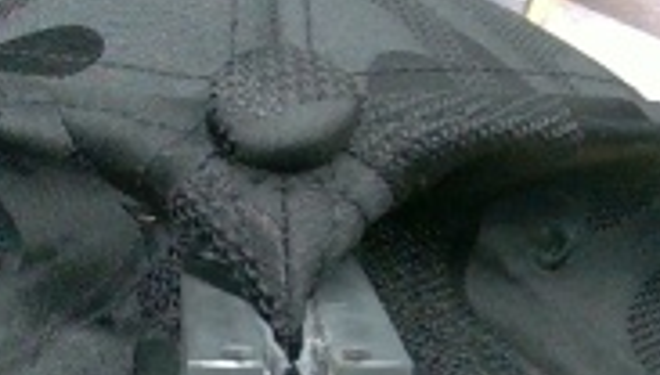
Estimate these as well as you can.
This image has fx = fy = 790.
Q1. Estimate the camera's range to the cap located at [243, 232]. (Unit: cm) Format: JSON
A1. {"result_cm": 9.4}

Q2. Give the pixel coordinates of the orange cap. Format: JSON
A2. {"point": null}

